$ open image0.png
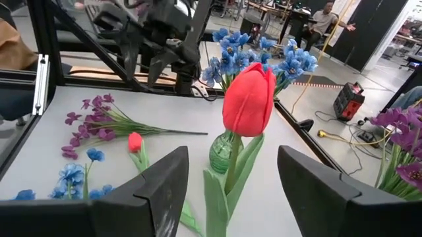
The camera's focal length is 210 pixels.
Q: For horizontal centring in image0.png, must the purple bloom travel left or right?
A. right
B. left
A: B.
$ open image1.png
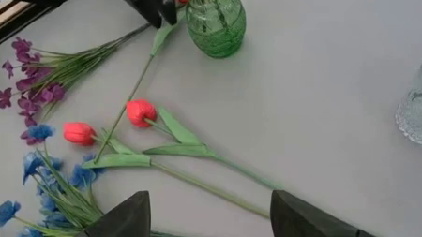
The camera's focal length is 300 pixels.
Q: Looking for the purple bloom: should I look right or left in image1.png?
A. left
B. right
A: A.
